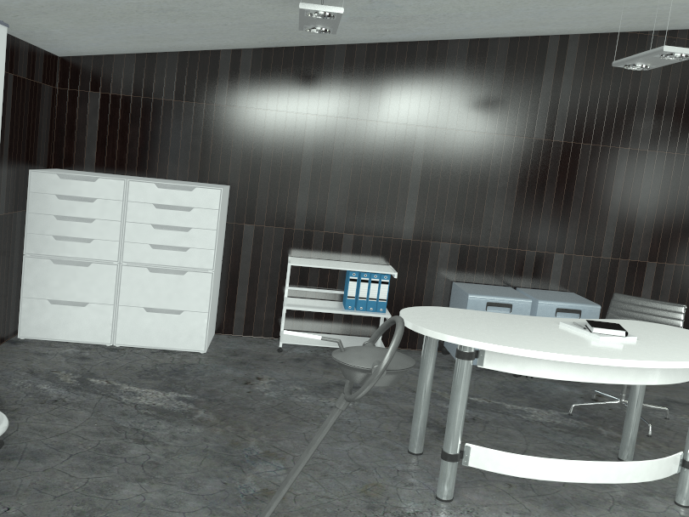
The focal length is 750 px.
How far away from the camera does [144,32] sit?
4.76 m

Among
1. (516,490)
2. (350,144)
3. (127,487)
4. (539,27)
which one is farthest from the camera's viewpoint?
(350,144)

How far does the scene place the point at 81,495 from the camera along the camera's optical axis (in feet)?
9.99

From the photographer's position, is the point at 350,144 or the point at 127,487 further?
the point at 350,144

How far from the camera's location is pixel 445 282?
5956 millimetres

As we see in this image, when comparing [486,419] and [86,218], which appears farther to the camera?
[86,218]

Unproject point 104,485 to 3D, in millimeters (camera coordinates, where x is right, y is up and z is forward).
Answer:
(-997, -942, 3146)

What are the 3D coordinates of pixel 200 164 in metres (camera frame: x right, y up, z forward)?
(-1.09, 0.71, 5.70)

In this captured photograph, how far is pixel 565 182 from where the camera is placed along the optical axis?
5.90 m

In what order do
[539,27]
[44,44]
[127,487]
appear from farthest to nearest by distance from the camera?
[539,27]
[44,44]
[127,487]

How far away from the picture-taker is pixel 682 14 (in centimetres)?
515

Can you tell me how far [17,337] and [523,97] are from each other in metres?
4.11

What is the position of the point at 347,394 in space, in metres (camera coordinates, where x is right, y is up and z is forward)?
(0.00, -0.19, 1.07)

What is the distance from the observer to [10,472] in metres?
3.18

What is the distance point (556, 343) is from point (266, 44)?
3.32m

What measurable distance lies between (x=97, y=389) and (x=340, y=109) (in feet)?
8.93

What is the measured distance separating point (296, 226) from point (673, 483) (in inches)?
125

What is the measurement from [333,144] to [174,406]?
2448mm

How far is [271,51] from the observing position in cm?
563

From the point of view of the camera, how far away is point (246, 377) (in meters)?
4.86

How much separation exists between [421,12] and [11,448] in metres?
3.28

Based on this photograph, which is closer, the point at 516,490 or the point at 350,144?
the point at 516,490

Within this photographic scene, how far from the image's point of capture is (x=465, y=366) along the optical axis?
3.20 meters
